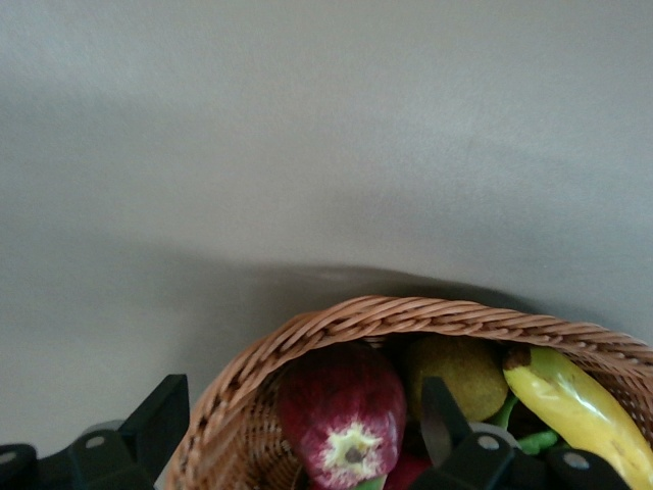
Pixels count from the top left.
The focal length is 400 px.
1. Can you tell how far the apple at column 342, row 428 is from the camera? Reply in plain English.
The apple at column 342, row 428 is at a depth of 19cm.
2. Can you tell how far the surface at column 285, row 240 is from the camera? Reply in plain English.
The surface at column 285, row 240 is at a depth of 25cm.
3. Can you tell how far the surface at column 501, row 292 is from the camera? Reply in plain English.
The surface at column 501, row 292 is at a depth of 27cm.
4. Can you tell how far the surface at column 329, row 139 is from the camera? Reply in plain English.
The surface at column 329, row 139 is at a depth of 23cm.
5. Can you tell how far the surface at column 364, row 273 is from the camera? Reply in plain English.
The surface at column 364, row 273 is at a depth of 26cm.
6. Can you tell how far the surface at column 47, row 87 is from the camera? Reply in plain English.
The surface at column 47, row 87 is at a depth of 21cm.
